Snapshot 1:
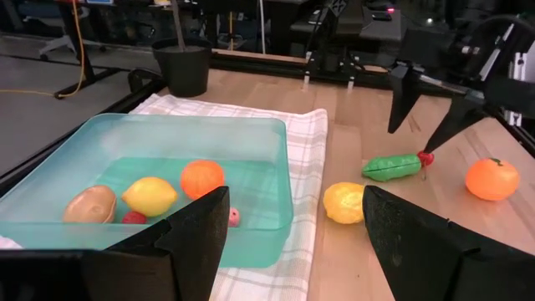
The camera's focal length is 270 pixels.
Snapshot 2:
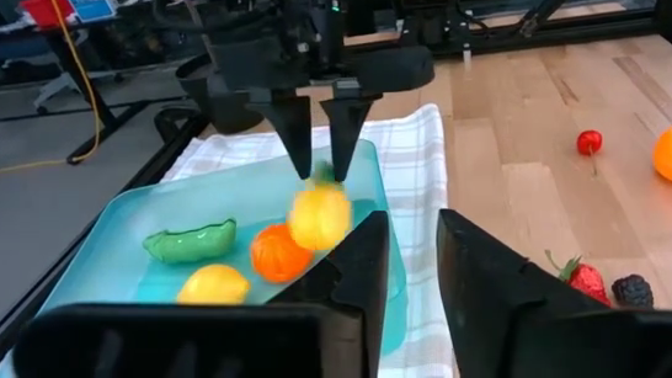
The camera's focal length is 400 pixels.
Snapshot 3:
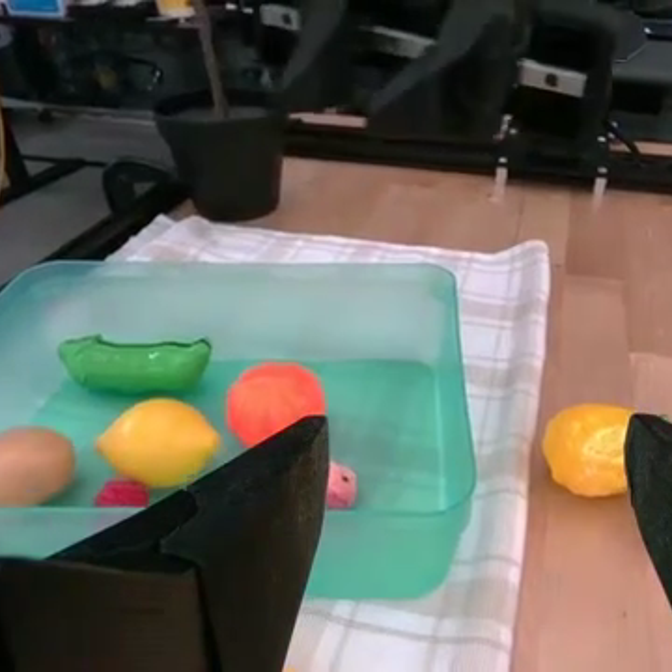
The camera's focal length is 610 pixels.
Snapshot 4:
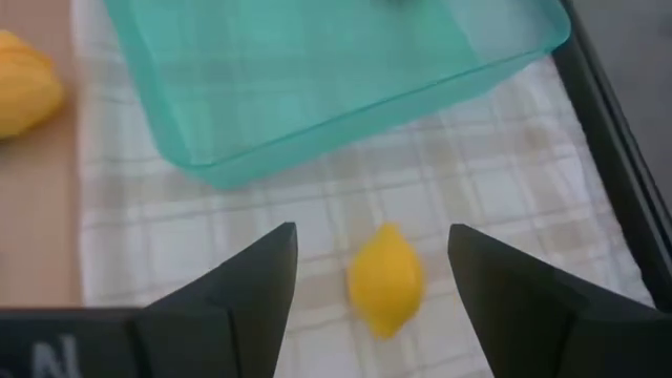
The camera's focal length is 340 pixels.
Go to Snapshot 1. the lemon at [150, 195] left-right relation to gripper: left
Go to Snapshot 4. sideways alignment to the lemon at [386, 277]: right: 1.6 centimetres
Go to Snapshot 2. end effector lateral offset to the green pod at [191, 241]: left: 18.2 centimetres
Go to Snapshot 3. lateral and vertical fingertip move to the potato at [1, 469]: left: 19.6 centimetres, then down: 8.7 centimetres
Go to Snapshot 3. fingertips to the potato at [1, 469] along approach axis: 13.0 centimetres
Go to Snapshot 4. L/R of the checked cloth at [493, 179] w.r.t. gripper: right
